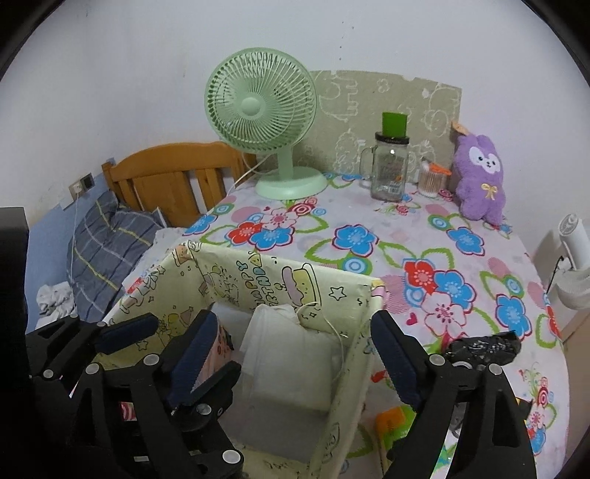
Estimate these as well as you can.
What's the depth to pixel [155, 140]?
70.2 cm.
What's the distance from my viewpoint to the bench at [461, 257]?
30.0 cm.
For this photo, is the purple plush at [479, 176] or pixel [153, 317] closer to the camera?
Pixel [153, 317].
How far is the green fan at [260, 106] from where the picture was taken?
32.8 cm.
How far into the scene is the jar at [391, 167], counting from the camera?
40.1 cm.
Distance of pixel [257, 420] from the lens?
15.9 cm.
